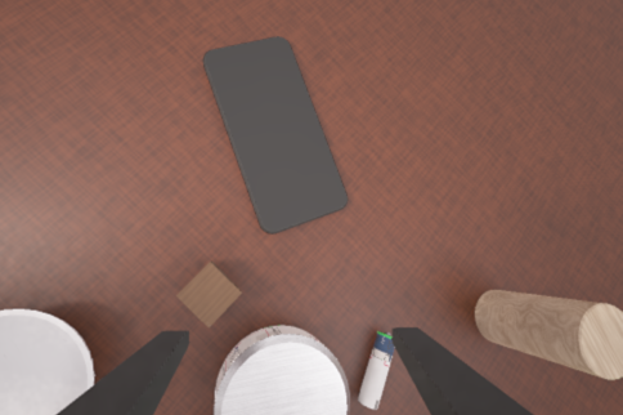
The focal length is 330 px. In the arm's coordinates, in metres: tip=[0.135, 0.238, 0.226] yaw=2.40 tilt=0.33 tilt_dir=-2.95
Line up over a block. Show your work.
Block: at (210, 294)
Going straight down, the gripper lands at: (252, 290)
Gap right in the image ≈ -0.030 m
Gap up in the image ≈ 0.001 m
Image right, in the arm's axes = (cos(yaw), sin(yaw)) = (cos(2.40), sin(2.40)) = (-0.737, 0.675)
Image up, in the arm's axes = (-sin(yaw), cos(yaw)) = (-0.675, -0.737)
Move = gap right · image right + gap up · image up = -0.030 · (-0.737, 0.675) + 0.001 · (-0.675, -0.737) = (0.021, -0.021) m
New position = tip + move = (0.135, 0.238) + (0.021, -0.021) = (0.156, 0.217) m
Distance to move = √(0.021² + (-0.021)²) = 0.030 m
Lined up before the move (within 0.02 m)? 0.030 ≥ 0.02, so no
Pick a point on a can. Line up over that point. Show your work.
Can: at (281, 392)
Going straight down, the gripper lands at: (252, 290)
Gap right in the image ≈ 0.014 m
Gap up in the image ≈ -0.057 m
Image right, in the arm's axes = (cos(yaw), sin(yaw)) = (cos(2.40), sin(2.40)) = (-0.737, 0.675)
Image up, in the arm's axes = (-sin(yaw), cos(yaw)) = (-0.675, -0.737)
Move = gap right · image right + gap up · image up = 0.014 · (-0.737, 0.675) + (-0.057) · (-0.675, -0.737) = (0.028, 0.051) m
New position = tip + move = (0.135, 0.238) + (0.028, 0.051) = (0.163, 0.289) m
Distance to move = √(0.028² + 0.051²) = 0.058 m
Lined up before the move (within 0.02 m)? 0.058 ≥ 0.02, so no
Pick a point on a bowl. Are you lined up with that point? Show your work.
Bowl: at (19, 374)
Going straight down, the gripper lands at: (252, 290)
Gap right in the image ≈ -0.141 m
Gap up in the image ≈ -0.043 m
Image right, in the arm's axes = (cos(yaw), sin(yaw)) = (cos(2.40), sin(2.40)) = (-0.737, 0.675)
Image up, in the arm's axes = (-sin(yaw), cos(yaw)) = (-0.675, -0.737)
Move = gap right · image right + gap up · image up = -0.141 · (-0.737, 0.675) + (-0.043) · (-0.675, -0.737) = (0.133, -0.063) m
New position = tip + move = (0.135, 0.238) + (0.133, -0.063) = (0.268, 0.175) m
Distance to move = √(0.133² + (-0.063)²) = 0.147 m
Lined up (within 0.02 m)? 0.147 ≥ 0.02, so no
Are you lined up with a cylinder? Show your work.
Cylinder: at (555, 330)
Going straight down, the gripper lands at: (252, 290)
Gap right in the image ≈ 0.183 m
Gap up in the image ≈ -0.024 m
Image right, in the arm's axes = (cos(yaw), sin(yaw)) = (cos(2.40), sin(2.40)) = (-0.737, 0.675)
Image up, in the arm's axes = (-sin(yaw), cos(yaw)) = (-0.675, -0.737)
Move = gap right · image right + gap up · image up = 0.183 · (-0.737, 0.675) + (-0.024) · (-0.675, -0.737) = (-0.119, 0.141) m
New position = tip + move = (0.135, 0.238) + (-0.119, 0.141) = (0.016, 0.379) m
Distance to move = √((-0.119)² + 0.141²) = 0.185 m
Lined up (within 0.02 m)? 0.185 ≥ 0.02, so no
